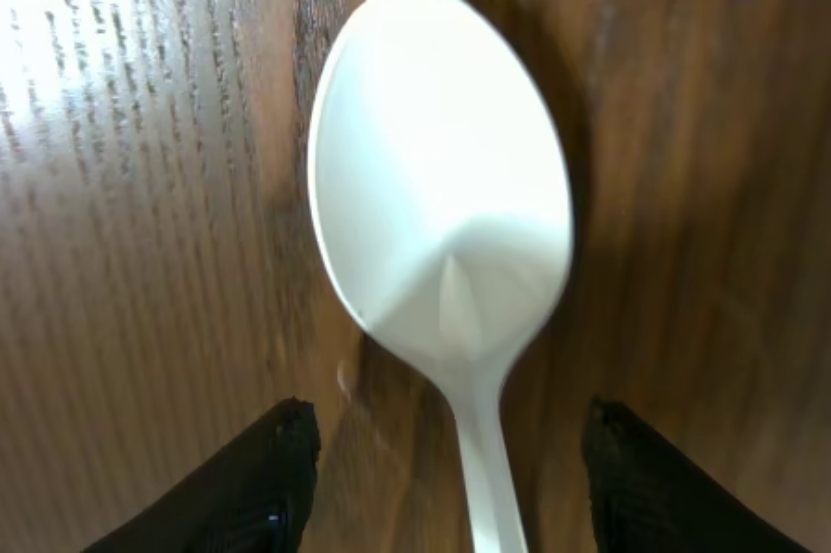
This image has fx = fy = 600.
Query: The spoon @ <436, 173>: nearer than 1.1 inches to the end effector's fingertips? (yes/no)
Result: No
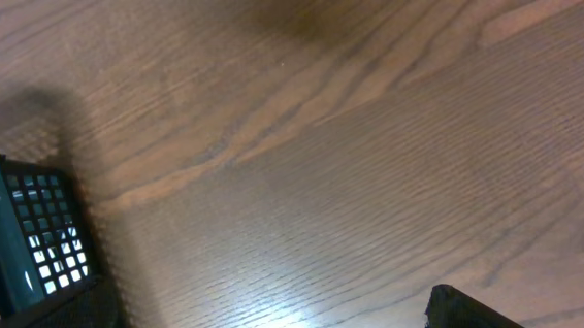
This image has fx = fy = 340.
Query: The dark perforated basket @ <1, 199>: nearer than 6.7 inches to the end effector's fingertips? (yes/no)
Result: No
